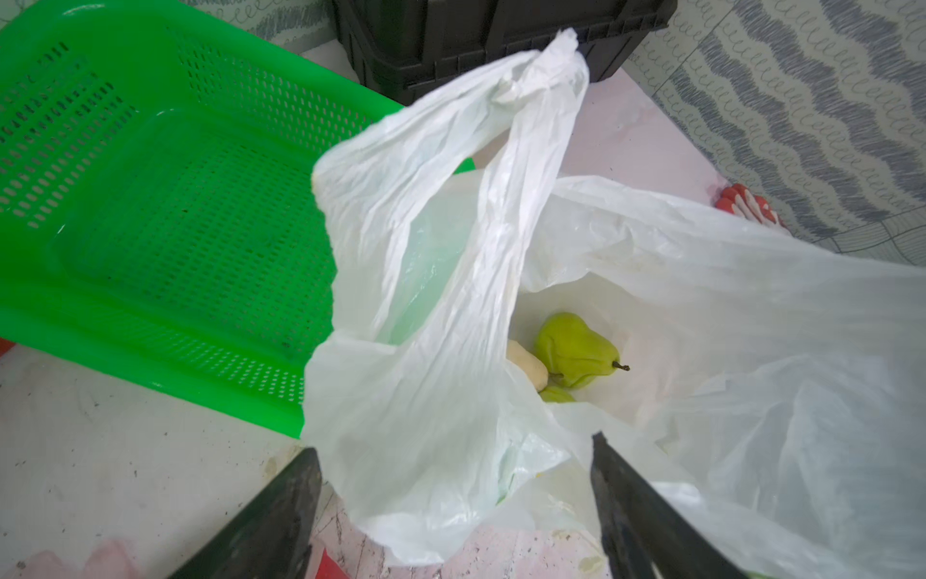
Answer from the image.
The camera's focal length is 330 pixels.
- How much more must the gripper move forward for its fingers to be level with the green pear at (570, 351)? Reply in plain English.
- Something like 8.2 in.
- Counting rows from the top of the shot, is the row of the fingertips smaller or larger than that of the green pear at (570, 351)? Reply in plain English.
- The row number is larger for the fingertips.
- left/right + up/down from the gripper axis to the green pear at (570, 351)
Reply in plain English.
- Shift 4.7 in right and 4.9 in down.
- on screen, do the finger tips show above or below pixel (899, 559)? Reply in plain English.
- In the camera image, the finger tips are above pixel (899, 559).
